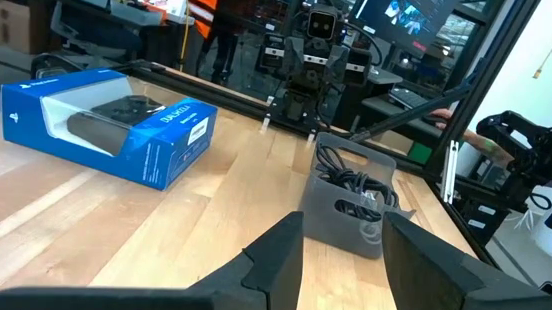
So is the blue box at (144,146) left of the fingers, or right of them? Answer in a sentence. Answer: To reach the blue box at (144,146), the hand has to go left.
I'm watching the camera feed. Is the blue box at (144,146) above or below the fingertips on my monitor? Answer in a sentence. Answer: In the camera image, the blue box at (144,146) is above the fingertips.
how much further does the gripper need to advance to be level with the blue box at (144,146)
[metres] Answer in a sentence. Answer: Along the gripper's pointing direction, the blue box at (144,146) lies ahead of the fingertips by 0.252 m.
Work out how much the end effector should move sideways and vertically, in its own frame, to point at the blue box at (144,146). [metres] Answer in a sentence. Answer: The in-plane displacement from the gripper axis to the blue box at (144,146) amounts to 0.200 m to the left and 0.042 m down.
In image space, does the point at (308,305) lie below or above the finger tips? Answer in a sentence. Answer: In the image, the point at (308,305) is below the finger tips.
